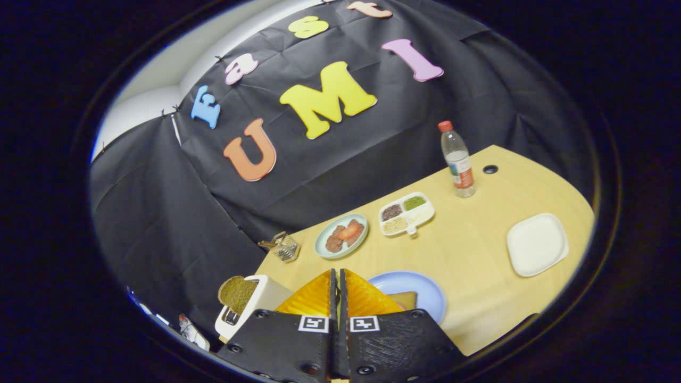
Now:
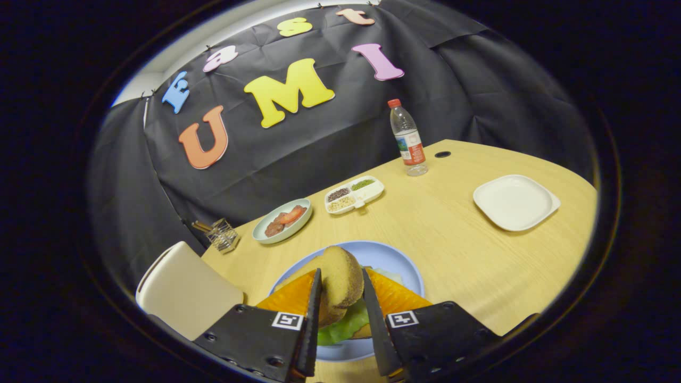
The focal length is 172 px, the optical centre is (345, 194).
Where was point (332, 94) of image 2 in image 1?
[374, 100]
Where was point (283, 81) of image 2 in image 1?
[319, 88]
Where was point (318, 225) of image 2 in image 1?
[374, 244]
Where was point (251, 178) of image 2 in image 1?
[304, 188]
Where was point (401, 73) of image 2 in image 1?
[440, 72]
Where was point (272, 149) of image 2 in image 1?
[323, 160]
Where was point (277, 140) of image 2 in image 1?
[326, 150]
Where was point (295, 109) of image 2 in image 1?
[338, 119]
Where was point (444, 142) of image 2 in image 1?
[491, 149]
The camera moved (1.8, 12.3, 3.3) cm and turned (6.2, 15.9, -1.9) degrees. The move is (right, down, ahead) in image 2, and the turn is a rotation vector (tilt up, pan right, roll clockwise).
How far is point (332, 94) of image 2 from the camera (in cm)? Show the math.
In image 1: (374, 100)
Lens distortion: too large to triangulate
Estimated depth ≈ 63.9 cm
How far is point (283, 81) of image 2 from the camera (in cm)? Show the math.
In image 1: (319, 88)
Lens distortion: too large to triangulate
Estimated depth ≈ 57.7 cm
